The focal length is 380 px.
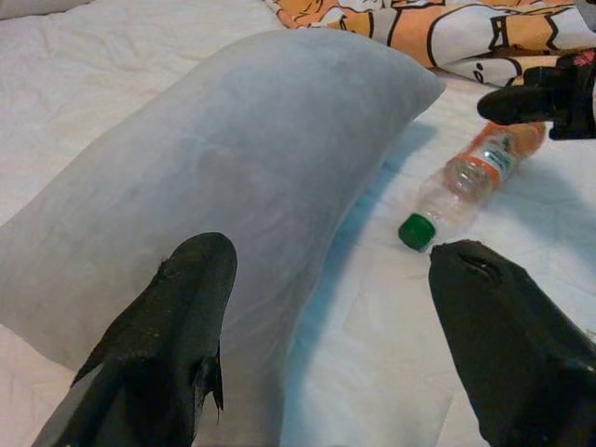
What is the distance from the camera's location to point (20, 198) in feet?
1.414

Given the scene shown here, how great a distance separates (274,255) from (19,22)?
955 mm

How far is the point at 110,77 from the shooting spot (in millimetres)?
612

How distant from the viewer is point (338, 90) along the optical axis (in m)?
0.286

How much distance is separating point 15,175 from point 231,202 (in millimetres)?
398

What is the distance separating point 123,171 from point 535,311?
0.747ft

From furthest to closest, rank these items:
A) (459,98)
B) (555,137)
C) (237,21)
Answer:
(237,21) > (459,98) > (555,137)

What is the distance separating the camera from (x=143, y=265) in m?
0.198

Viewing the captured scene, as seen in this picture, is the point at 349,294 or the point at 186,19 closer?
the point at 349,294

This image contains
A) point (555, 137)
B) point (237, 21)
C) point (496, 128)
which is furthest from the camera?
point (237, 21)

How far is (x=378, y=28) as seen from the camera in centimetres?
52.6

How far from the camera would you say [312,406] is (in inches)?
10.75

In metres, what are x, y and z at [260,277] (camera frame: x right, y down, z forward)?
(-0.022, 0.027, 0.205)

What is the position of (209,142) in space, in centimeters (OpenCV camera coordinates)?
(-5.8, -5.3, 23.7)

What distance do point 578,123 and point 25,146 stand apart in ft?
1.996

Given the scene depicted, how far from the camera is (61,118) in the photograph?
542mm

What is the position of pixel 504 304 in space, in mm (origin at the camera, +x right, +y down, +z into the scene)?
(37, 14, 69)

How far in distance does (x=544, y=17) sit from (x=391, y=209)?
33.1 centimetres

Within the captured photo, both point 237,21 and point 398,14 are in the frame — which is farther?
point 237,21

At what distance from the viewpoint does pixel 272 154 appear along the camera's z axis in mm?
237

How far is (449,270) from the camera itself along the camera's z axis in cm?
9.1

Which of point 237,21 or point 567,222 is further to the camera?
point 237,21

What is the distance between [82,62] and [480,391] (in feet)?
2.571
